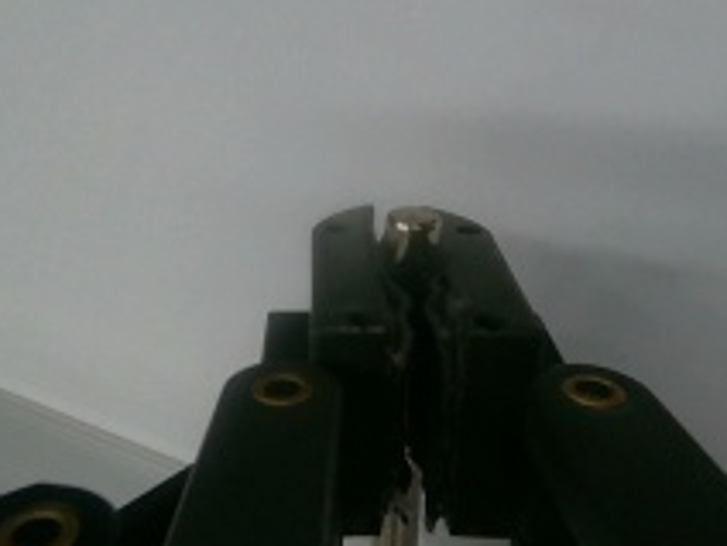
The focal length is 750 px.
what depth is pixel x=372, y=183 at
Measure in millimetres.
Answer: Around 160 millimeters.
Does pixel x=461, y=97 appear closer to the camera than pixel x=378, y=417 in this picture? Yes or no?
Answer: No.
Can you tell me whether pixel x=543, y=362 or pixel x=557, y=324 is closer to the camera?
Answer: Pixel x=543, y=362.
